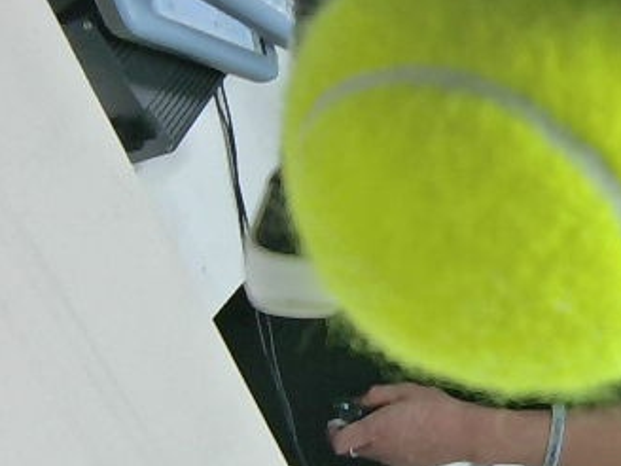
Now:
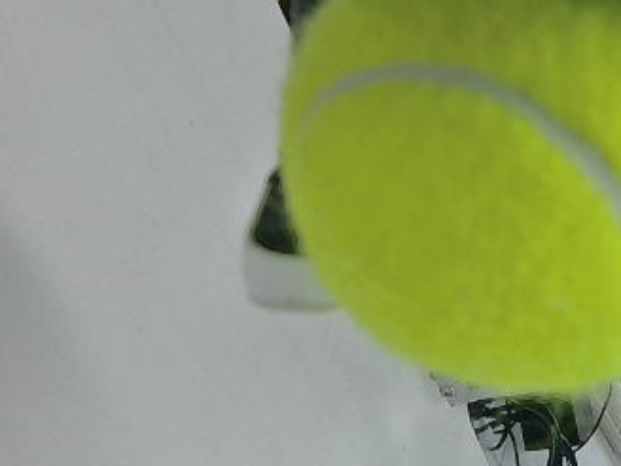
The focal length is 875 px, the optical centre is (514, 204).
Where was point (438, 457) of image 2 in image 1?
out of view
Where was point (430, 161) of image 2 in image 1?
moved
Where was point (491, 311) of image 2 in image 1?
moved
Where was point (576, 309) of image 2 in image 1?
moved
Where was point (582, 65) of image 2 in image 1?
moved
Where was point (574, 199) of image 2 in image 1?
moved
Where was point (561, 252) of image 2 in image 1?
moved
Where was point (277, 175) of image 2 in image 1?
on the gripper
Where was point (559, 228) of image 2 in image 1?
moved
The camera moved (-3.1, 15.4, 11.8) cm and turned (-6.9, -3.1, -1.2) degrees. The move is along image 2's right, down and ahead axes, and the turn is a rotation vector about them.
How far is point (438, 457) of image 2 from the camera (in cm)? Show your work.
Match in image 1: out of view, so can't triangulate
Depth by eye ~ 65.1 cm
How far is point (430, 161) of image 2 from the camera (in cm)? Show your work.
Match in image 1: it moved, so can't triangulate
Depth by eye ~ 8.4 cm
